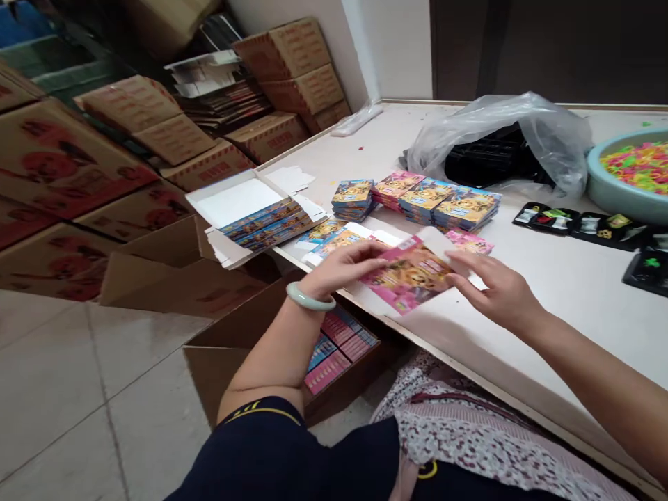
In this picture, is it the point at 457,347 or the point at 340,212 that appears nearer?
the point at 457,347

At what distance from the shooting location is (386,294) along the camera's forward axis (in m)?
0.322

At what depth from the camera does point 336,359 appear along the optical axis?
3.260ft

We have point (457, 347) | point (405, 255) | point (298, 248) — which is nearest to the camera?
point (405, 255)

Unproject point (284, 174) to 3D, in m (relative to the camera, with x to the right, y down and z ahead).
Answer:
(-0.197, -0.420, 0.986)

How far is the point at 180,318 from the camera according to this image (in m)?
1.892

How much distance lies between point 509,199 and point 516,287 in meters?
0.476

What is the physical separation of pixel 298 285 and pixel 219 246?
21.97 inches

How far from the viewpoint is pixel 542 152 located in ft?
1.238

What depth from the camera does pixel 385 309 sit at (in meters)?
0.332

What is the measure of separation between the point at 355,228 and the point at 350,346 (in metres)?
0.759

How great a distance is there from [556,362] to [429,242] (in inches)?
8.40

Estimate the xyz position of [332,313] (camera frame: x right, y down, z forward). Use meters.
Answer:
(0.001, 0.417, 1.144)

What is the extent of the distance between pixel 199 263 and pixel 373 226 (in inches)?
41.77

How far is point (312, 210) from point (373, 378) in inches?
39.88

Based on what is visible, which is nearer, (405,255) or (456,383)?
(405,255)

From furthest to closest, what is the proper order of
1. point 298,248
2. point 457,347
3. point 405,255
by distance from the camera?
point 298,248
point 457,347
point 405,255

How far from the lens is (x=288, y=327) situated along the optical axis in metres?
0.306

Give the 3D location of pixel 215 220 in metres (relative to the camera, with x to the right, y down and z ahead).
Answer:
(-0.316, -0.111, 0.696)

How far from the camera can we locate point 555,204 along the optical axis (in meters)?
0.432

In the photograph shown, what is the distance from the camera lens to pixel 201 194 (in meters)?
0.718

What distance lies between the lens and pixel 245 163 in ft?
4.590
